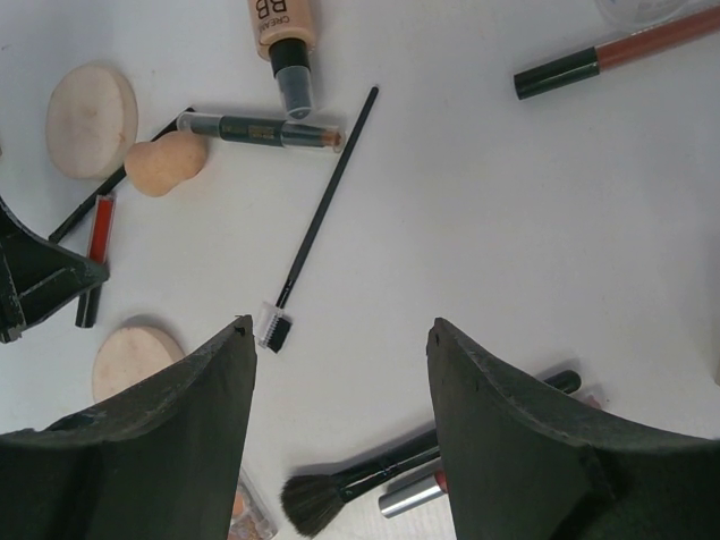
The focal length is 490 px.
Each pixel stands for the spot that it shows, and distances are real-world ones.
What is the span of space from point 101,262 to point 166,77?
14.8 cm

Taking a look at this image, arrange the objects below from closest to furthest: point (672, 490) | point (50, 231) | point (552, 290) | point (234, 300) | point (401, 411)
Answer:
1. point (672, 490)
2. point (552, 290)
3. point (401, 411)
4. point (234, 300)
5. point (50, 231)

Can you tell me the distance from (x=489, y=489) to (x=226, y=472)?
5.8 centimetres

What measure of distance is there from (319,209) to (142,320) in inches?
6.63

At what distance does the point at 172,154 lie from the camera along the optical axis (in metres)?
0.315

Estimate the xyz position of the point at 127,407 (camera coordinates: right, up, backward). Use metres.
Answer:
(-0.039, -0.023, -0.080)

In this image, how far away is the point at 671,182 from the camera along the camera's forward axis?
0.234 m

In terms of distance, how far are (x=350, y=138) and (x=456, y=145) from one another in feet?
0.208

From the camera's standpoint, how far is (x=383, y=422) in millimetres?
289

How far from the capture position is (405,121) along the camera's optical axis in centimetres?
28.4

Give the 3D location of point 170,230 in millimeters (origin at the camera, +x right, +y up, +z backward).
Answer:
(-138, 28, -350)

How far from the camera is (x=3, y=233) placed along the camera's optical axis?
0.288 meters

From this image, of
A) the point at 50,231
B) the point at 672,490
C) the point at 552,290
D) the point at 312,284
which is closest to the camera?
the point at 672,490

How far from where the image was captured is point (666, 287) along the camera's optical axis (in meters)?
0.235

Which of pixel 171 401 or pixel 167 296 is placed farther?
pixel 167 296

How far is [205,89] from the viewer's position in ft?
1.110

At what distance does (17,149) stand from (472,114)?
1.287ft

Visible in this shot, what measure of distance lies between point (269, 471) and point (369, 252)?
159 mm

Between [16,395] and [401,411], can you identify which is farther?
[16,395]

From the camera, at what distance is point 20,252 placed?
30.1 centimetres

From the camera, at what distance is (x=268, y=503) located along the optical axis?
32.0 cm

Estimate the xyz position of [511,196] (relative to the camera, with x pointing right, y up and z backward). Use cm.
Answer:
(8.0, 3.9, -26.2)
